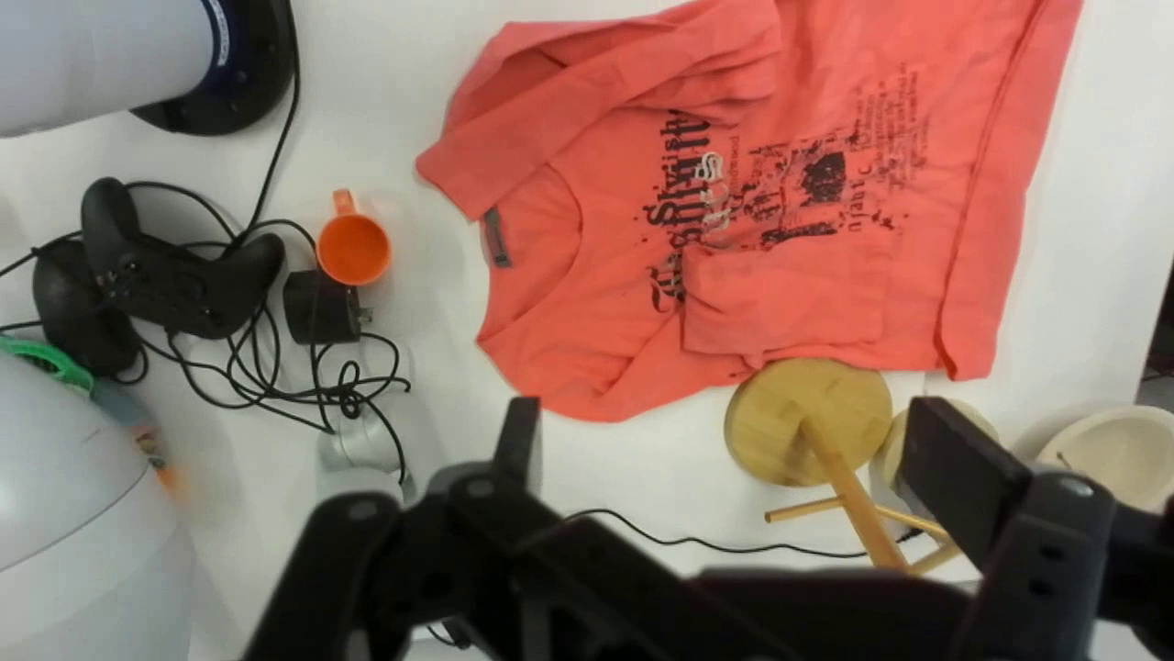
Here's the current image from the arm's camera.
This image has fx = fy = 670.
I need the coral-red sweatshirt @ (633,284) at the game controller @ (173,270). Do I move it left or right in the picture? Left
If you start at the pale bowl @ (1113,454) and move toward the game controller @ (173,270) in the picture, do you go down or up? Up
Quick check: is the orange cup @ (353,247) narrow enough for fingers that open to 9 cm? Yes
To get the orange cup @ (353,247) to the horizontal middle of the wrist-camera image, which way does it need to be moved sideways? Right
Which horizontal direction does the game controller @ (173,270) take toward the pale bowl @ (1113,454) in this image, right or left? Right
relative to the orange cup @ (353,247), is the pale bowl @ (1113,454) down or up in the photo Down
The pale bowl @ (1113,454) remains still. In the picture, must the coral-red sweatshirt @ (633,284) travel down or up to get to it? Down
